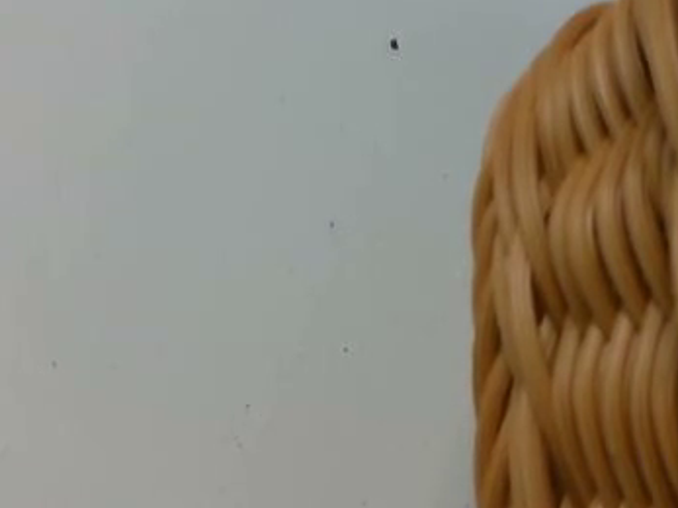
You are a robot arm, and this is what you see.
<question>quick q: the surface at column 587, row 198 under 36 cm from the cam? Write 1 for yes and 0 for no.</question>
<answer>1</answer>
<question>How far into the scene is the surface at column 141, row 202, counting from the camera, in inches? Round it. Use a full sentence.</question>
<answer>The range from the camera to the surface at column 141, row 202 is 9 in.</answer>
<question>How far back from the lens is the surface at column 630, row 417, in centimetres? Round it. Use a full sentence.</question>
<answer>The depth of the surface at column 630, row 417 is 14 cm.</answer>
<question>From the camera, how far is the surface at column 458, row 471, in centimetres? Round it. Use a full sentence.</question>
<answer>Measured from the camera, the surface at column 458, row 471 is 25 cm away.</answer>
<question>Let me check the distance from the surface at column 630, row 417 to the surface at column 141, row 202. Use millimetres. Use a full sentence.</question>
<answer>A straight line from the surface at column 630, row 417 to the surface at column 141, row 202 would be 125 mm long.</answer>
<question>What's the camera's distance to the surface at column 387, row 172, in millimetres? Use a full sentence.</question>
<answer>In this image, the depth of the surface at column 387, row 172 is roughly 274 mm.</answer>
